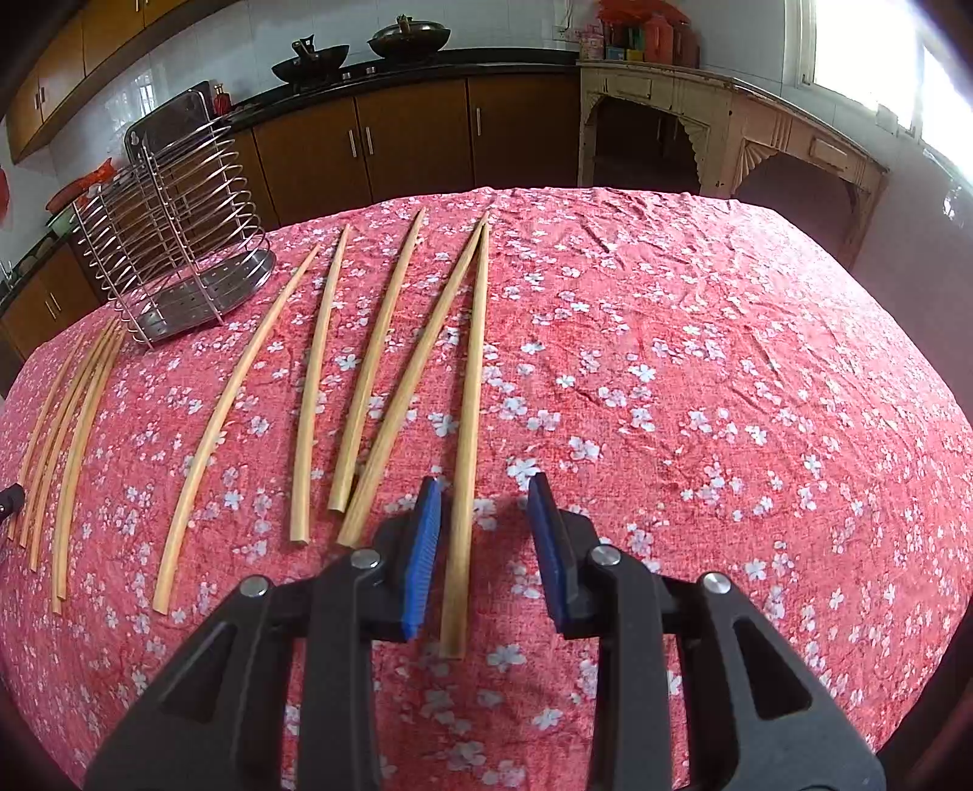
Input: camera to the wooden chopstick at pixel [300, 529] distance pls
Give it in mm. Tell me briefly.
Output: About 113 millimeters from the camera.
